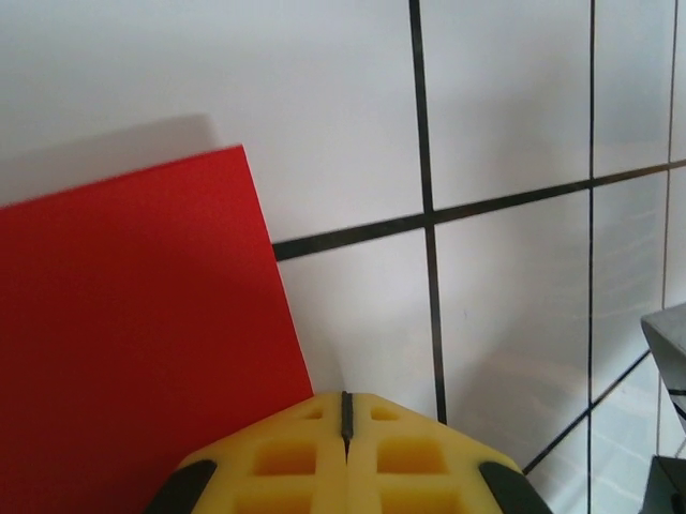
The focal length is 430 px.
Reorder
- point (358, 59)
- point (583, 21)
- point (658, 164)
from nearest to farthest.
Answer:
1. point (358, 59)
2. point (583, 21)
3. point (658, 164)

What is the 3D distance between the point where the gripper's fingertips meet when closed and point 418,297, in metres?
0.035

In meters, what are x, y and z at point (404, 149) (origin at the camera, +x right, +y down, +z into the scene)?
(0.015, -0.027, 0.103)

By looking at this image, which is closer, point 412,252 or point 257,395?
point 257,395

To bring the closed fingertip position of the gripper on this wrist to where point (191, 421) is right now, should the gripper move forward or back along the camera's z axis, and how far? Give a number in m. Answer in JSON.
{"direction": "back", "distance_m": 0.022}

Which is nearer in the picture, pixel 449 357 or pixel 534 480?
pixel 449 357

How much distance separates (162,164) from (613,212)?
192 millimetres

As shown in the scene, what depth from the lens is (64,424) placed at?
61mm

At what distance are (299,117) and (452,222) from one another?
0.054 meters

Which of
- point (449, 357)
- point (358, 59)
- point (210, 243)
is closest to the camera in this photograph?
point (210, 243)

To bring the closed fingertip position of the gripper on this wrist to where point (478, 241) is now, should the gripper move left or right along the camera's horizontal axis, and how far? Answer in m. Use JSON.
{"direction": "right", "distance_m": 0.039}

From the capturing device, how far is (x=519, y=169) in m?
0.136

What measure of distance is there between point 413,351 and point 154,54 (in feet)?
0.285

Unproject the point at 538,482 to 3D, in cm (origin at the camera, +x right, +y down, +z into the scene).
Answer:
(7.7, 8.7, 16.4)

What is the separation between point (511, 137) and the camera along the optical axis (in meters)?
0.131

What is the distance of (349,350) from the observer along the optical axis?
0.320 ft

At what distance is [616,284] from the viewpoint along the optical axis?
7.73 inches

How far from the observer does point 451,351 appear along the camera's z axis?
0.122 m

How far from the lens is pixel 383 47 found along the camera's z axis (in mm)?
96

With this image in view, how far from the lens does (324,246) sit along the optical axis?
0.090 meters

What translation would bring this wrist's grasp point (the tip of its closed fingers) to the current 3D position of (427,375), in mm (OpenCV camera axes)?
(22, -3, 22)

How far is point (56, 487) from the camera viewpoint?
61mm

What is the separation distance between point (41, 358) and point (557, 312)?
0.530 ft

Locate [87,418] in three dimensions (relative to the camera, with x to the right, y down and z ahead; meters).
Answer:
(-0.038, 0.024, 0.062)

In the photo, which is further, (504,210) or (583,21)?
(583,21)

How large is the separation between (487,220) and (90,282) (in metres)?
0.105
